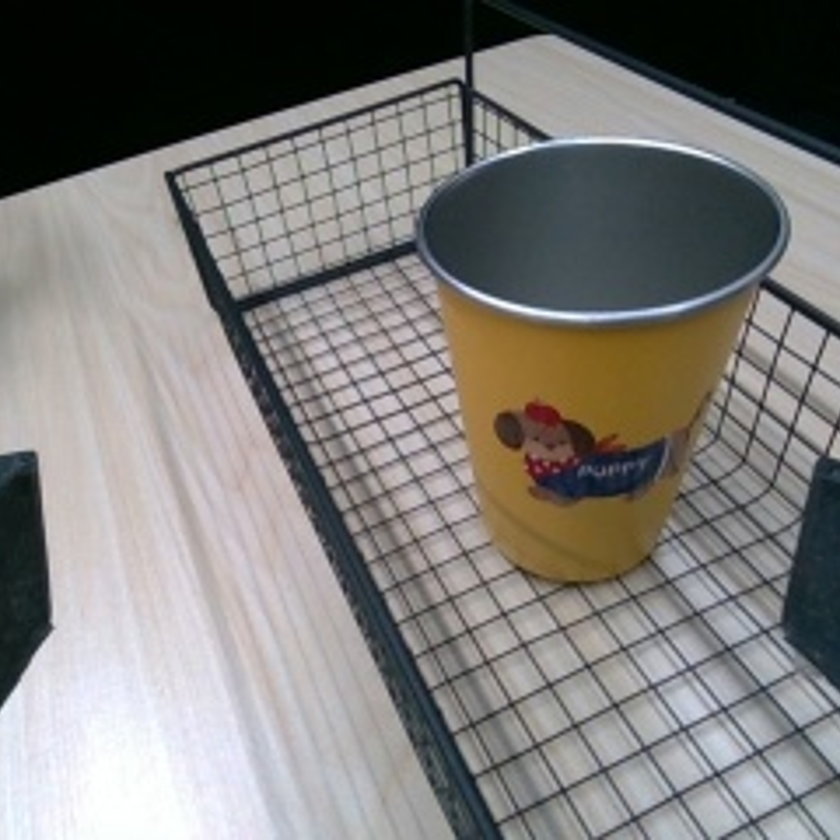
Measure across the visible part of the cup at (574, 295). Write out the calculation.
True size ≈ 11.4 cm
Edges: (481, 509), (642, 140)
Apparent size = √((642 − 481)² + (509 − 140)²) = 403 px
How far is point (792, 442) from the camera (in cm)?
26.7
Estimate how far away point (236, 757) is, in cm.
21.9
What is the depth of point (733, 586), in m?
0.232
